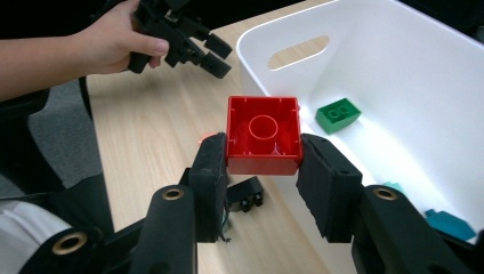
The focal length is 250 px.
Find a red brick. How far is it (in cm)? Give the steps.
Pixel: (263, 136)
Edges: (264, 96), (264, 174)
Apparent span = 174 - 96 = 78 px
Real span: about 3.6 cm
Distance = focal length * real span / apparent span = 250 * 3.6 / 78 = 11.5 cm
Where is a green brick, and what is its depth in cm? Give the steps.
Pixel: (339, 114)
Edges: (320, 123), (355, 106)
Apparent span = sqrt((355 - 320)^2 + (123 - 106)^2) = 39 px
Real span: about 5.1 cm
Distance = focal length * real span / apparent span = 250 * 5.1 / 39 = 32.7 cm
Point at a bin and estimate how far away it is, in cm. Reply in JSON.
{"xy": [401, 80], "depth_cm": 27.7}
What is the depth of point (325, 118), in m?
0.32
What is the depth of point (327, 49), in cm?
30.3
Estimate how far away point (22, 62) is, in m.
0.29
